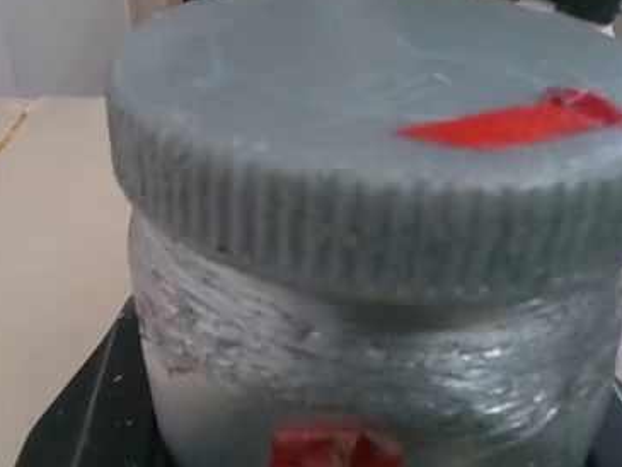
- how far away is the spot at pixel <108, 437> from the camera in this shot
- About 6.0 cm from the camera.
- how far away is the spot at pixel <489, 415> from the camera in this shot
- About 5.4 cm from the camera.
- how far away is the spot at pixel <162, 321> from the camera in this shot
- About 5.7 cm from the camera.
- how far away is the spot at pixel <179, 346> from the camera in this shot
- About 5.6 cm from the camera.
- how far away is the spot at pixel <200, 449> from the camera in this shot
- About 5.8 cm from the camera.
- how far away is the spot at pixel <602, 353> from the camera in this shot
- About 5.9 cm from the camera.
